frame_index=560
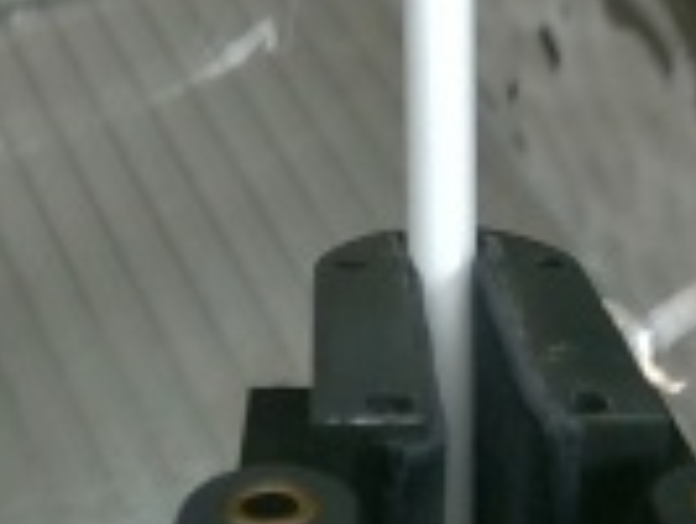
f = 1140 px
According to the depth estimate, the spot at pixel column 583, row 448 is 7.4 centimetres from the camera.
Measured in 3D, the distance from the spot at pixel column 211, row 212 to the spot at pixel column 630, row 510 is 17.2 centimetres.
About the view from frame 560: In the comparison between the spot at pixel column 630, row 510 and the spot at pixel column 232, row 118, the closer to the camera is the spot at pixel column 630, row 510.
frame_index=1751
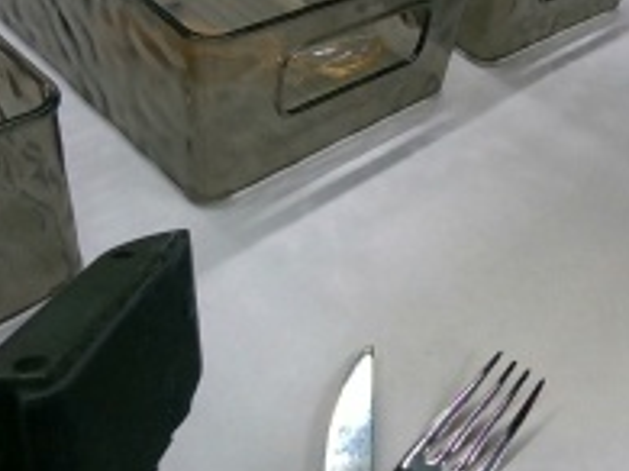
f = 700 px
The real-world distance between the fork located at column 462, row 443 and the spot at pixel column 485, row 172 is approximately 13.7 centimetres.
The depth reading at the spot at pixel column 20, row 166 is 20.0 centimetres.
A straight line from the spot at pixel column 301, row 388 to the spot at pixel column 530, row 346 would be 8.5 centimetres long.
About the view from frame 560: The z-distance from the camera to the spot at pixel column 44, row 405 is 21.2 centimetres.
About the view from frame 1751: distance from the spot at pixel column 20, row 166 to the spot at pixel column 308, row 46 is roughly 10.8 centimetres
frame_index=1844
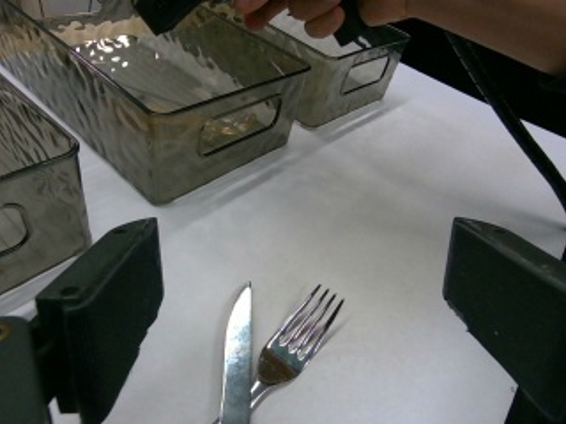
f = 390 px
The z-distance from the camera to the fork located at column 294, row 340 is 22.1 centimetres.
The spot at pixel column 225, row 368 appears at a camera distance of 20.0 centimetres.
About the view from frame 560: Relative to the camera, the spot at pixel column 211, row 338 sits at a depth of 22.3 centimetres.
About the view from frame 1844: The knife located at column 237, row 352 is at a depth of 20.7 centimetres.
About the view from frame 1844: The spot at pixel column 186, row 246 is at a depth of 25.3 centimetres.
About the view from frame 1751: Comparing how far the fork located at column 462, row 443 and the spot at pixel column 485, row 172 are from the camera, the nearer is the fork located at column 462, row 443.
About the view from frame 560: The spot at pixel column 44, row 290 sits 22.4 centimetres from the camera.
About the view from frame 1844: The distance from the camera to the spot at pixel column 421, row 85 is 53.8 centimetres.
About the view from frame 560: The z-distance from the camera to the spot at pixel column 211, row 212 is 23.7 centimetres.
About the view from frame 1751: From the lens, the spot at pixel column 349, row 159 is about 30.9 centimetres away.
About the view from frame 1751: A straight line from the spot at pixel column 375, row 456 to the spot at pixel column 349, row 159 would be 13.8 centimetres long.
